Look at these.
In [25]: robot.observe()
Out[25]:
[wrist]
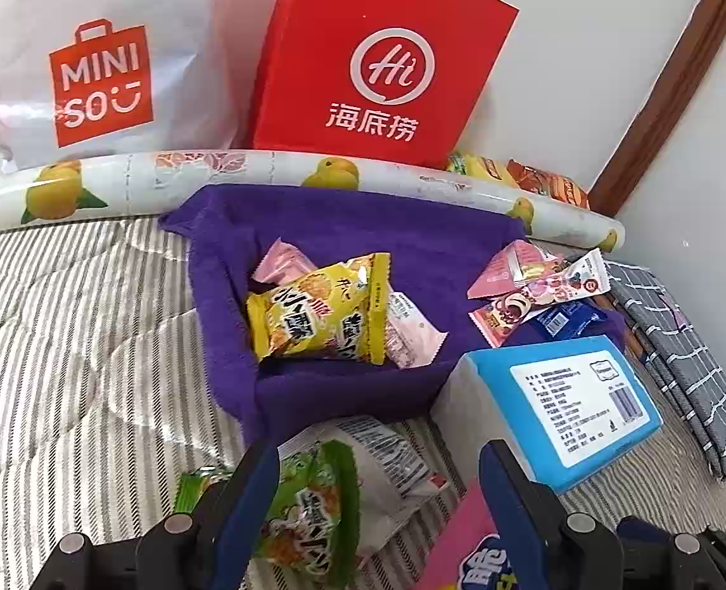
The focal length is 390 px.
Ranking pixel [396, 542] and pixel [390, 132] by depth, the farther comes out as pixel [390, 132].
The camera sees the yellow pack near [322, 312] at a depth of 205 millimeters.
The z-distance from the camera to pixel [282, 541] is 117 millimeters.
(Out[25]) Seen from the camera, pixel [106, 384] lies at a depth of 185 millimeters.
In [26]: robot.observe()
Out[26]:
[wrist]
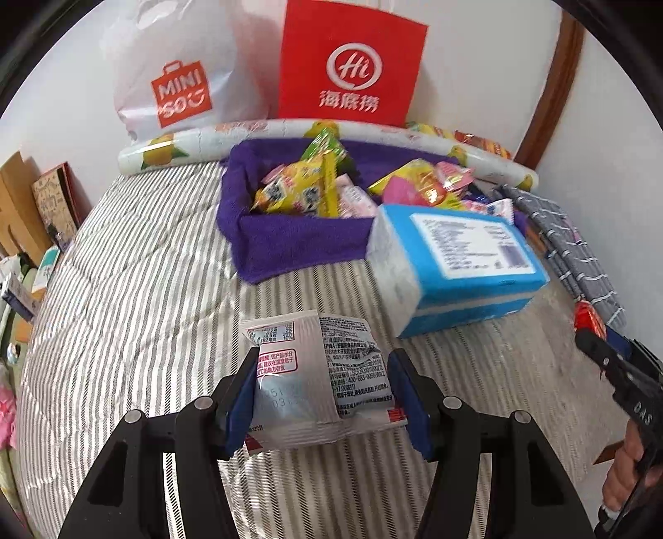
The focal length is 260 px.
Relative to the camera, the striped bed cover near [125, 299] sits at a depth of 171 millimeters.
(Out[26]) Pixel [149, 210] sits 248 millimeters from the camera.
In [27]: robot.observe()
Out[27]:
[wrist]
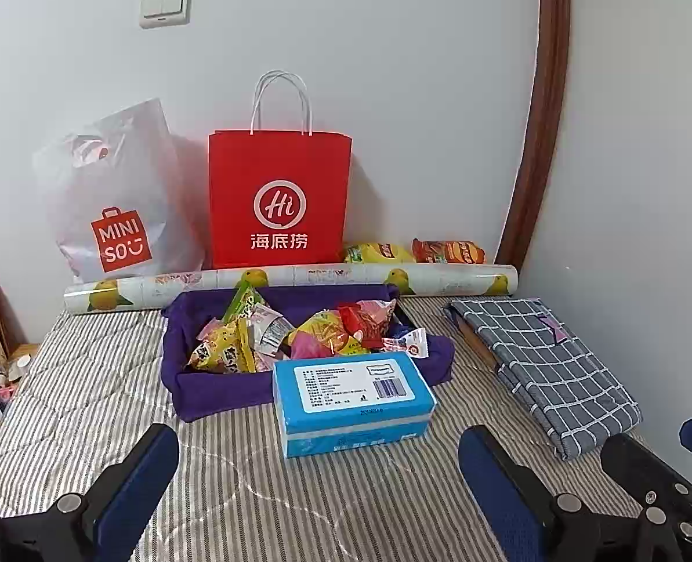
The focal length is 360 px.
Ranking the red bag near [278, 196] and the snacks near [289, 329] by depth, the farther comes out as the red bag.
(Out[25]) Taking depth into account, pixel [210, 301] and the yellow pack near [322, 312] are 61 millimeters apart.
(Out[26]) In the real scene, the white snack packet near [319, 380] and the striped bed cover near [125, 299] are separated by 191 millimeters, point to point.
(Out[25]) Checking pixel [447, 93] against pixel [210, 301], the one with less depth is pixel [210, 301].
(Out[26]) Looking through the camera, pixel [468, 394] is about 158 millimeters away.
